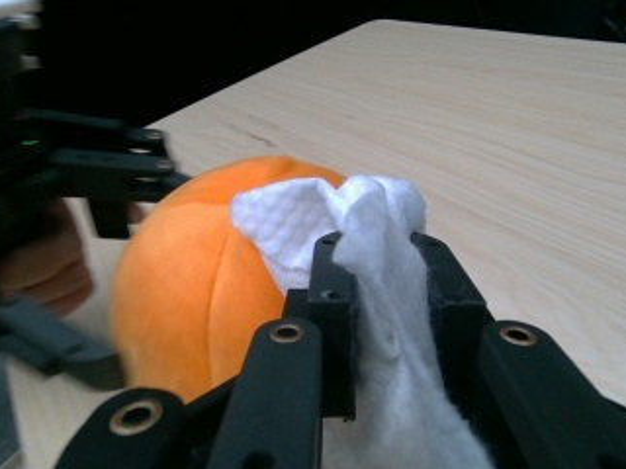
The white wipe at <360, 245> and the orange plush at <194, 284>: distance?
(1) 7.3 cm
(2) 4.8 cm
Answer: (2) 4.8 cm
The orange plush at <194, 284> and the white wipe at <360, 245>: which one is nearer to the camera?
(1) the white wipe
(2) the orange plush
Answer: (1) the white wipe
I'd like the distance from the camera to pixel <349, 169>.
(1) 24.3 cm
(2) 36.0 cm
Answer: (2) 36.0 cm
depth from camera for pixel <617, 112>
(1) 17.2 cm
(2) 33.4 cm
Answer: (2) 33.4 cm
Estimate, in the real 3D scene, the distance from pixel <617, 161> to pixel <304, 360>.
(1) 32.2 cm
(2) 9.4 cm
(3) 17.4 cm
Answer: (1) 32.2 cm
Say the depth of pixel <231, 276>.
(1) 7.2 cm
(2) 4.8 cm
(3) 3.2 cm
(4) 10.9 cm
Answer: (4) 10.9 cm
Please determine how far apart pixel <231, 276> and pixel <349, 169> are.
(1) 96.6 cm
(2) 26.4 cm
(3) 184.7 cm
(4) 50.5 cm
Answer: (2) 26.4 cm
